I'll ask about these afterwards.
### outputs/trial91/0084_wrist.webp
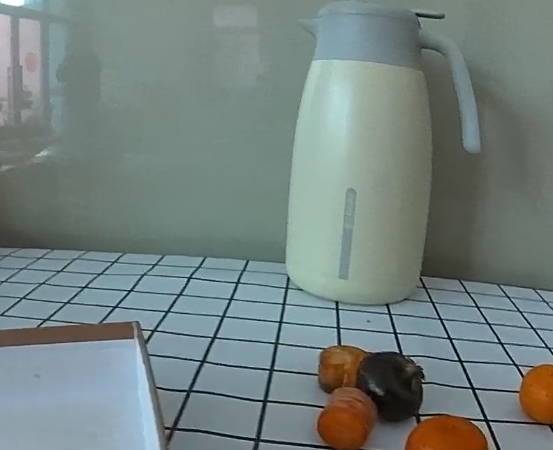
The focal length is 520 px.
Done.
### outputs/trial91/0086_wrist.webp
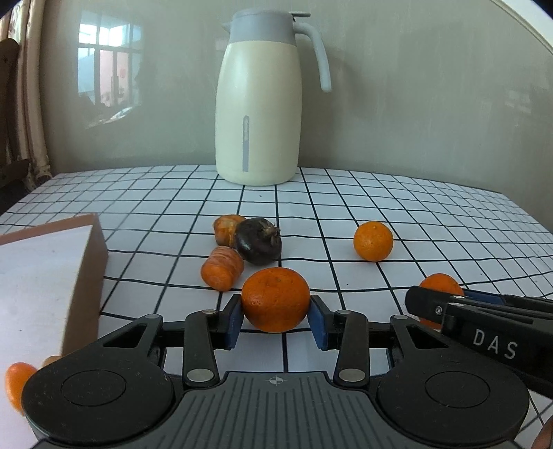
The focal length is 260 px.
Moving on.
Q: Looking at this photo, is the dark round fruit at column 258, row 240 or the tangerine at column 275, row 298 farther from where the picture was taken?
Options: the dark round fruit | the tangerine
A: the dark round fruit
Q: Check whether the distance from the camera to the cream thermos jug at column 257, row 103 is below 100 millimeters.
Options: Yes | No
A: No
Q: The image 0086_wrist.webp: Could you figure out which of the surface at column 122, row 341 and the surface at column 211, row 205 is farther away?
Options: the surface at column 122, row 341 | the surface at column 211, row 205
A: the surface at column 211, row 205
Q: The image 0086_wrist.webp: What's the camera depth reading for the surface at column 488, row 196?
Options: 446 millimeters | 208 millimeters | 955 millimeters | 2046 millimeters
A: 446 millimeters
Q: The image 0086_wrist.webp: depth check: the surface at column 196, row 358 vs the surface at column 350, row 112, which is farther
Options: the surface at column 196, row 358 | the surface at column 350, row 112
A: the surface at column 350, row 112
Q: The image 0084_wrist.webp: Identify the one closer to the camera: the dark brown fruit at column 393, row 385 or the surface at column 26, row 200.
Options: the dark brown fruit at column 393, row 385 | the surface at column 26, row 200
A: the dark brown fruit at column 393, row 385
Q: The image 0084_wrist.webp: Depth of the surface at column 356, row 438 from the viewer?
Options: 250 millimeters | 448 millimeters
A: 250 millimeters
